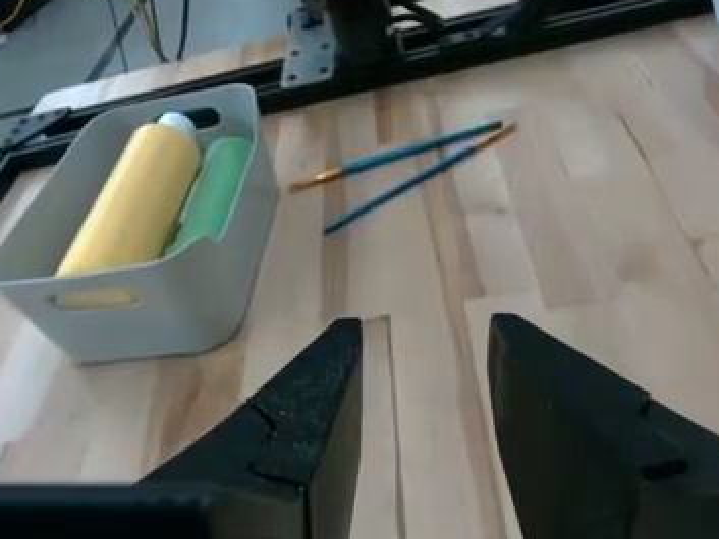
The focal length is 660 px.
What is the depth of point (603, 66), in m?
0.54
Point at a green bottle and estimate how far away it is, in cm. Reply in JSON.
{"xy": [225, 163], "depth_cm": 46.4}
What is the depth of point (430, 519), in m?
0.29
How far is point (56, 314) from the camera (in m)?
0.38
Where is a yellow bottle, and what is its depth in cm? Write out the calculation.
Pixel: (129, 222)
Endpoints: (105, 186), (175, 225)
Apparent span = √((175 − 105)² + (225 − 186)²) = 80 px
Actual span ≈ 4.8 cm
Depth = focal length × actual span ÷ apparent span = 660 × 4.8 ÷ 80 = 39.6 cm
